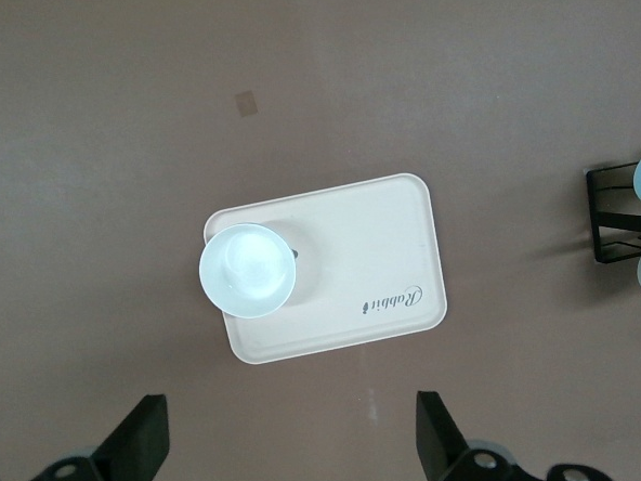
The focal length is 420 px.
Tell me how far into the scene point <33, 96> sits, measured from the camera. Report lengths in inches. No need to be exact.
21 inches
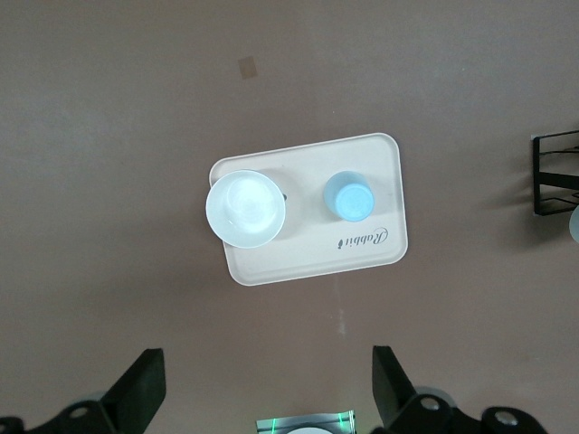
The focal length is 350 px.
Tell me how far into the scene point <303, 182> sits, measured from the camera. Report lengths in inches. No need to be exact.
22 inches
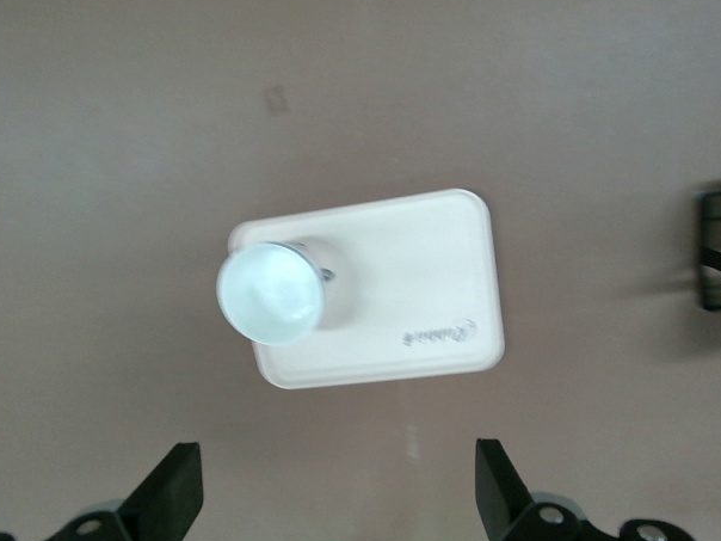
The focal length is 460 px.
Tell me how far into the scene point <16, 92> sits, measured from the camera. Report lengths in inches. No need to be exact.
22 inches
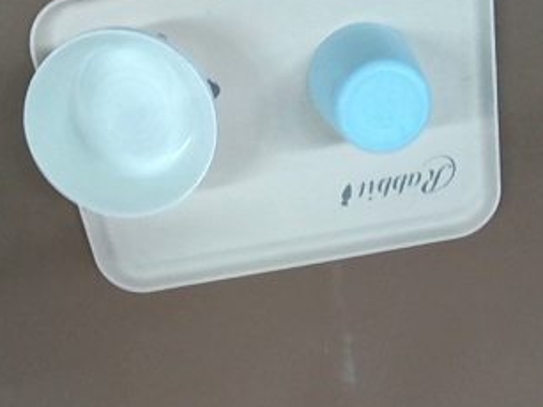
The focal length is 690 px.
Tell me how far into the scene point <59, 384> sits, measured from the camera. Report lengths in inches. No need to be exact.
22 inches
